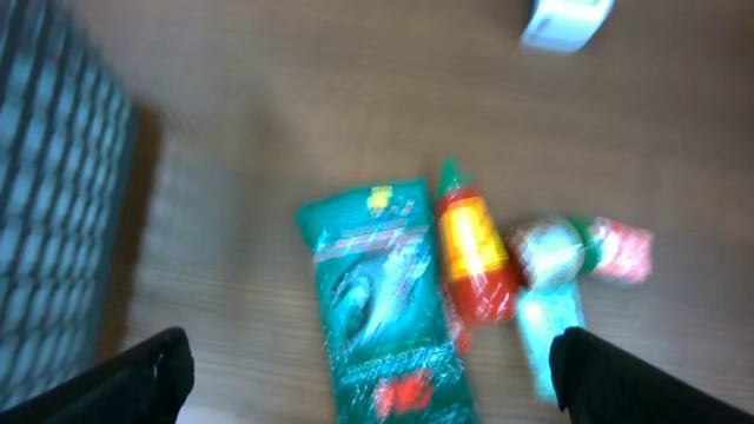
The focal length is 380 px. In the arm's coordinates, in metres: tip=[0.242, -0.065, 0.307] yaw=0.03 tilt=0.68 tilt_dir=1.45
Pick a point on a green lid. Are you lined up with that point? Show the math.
Green lid: pixel (454, 178)
Where the gripper would land if lowered straight down: (340, 307)
Error right in the image ≈ 0.121 m
Error up in the image ≈ 0.139 m
Image right, in the arm's axes = (cos(yaw), sin(yaw)) = (cos(0.03), sin(0.03)) = (1.000, 0.030)
Image up, in the arm's axes = (-sin(yaw), cos(yaw)) = (-0.030, 1.000)
Move = error right × image right + error up × image up = 0.121 × (1.000, 0.030) + 0.139 × (-0.030, 1.000) = (0.117, 0.143) m
Goal = tip + move = (0.242, -0.065) + (0.117, 0.143) = (0.359, 0.078) m
Distance to move = √(0.117² + 0.143²) = 0.185 m
Lined up (within 0.02 m)? 0.185 ≥ 0.02, so no
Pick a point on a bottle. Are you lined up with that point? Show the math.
Bottle: pixel (480, 276)
Where the gripper would land if lowered straight down: (340, 307)
Error right in the image ≈ 0.136 m
Error up in the image ≈ 0.032 m
Image right, in the arm's axes = (cos(yaw), sin(yaw)) = (cos(0.03), sin(0.03)) = (1.000, 0.030)
Image up, in the arm's axes = (-sin(yaw), cos(yaw)) = (-0.030, 1.000)
Move = error right × image right + error up × image up = 0.136 × (1.000, 0.030) + 0.032 × (-0.030, 1.000) = (0.135, 0.036) m
Goal = tip + move = (0.242, -0.065) + (0.135, 0.036) = (0.377, -0.029) m
Distance to move = √(0.135² + 0.036²) = 0.140 m
Lined up (within 0.02 m)? 0.140 ≥ 0.02, so no
